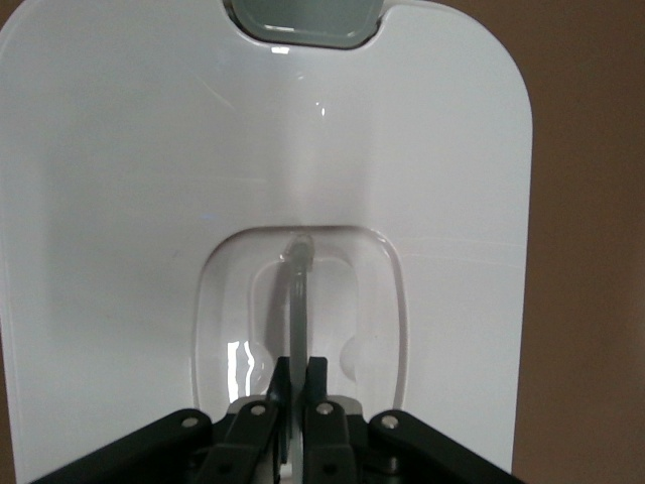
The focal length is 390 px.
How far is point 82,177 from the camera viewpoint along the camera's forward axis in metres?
0.173

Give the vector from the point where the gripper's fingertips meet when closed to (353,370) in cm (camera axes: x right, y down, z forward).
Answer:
(2.5, 0.6, 5.0)

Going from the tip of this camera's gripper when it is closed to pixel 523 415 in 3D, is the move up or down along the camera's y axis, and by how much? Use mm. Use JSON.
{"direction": "down", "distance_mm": 124}

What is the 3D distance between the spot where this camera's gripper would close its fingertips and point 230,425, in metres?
0.055

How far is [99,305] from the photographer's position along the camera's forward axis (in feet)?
0.603

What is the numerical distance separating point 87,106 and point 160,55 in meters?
0.039

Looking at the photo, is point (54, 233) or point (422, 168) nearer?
point (54, 233)

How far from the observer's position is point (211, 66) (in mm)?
185

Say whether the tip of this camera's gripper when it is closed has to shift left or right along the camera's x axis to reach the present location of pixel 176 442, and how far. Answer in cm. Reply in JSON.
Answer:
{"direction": "left", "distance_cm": 2.9}

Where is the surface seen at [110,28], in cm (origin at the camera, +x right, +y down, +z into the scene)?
(-9.1, -9.2, 16.4)

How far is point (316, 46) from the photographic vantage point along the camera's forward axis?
0.630 ft

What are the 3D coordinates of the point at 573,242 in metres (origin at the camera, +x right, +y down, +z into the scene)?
(0.258, -0.004, 0.403)

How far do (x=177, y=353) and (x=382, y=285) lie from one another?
113 millimetres

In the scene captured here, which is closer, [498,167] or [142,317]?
[142,317]

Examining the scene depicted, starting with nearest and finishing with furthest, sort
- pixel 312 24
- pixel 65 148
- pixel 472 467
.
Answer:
pixel 472 467
pixel 65 148
pixel 312 24

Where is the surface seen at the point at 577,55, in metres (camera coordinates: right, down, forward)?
(0.244, -0.184, 0.374)

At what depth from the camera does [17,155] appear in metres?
0.159

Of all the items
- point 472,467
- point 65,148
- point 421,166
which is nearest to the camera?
point 472,467

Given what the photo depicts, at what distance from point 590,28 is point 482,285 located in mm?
320

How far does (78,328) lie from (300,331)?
0.352 ft

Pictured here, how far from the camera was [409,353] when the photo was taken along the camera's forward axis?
0.223 meters

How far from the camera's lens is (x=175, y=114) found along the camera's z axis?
184mm

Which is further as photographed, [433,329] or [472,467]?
[433,329]

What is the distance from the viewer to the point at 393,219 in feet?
0.707

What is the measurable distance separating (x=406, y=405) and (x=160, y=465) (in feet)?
0.505

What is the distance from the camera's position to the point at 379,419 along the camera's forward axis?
4.41 inches

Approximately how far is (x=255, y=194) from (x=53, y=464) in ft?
0.517
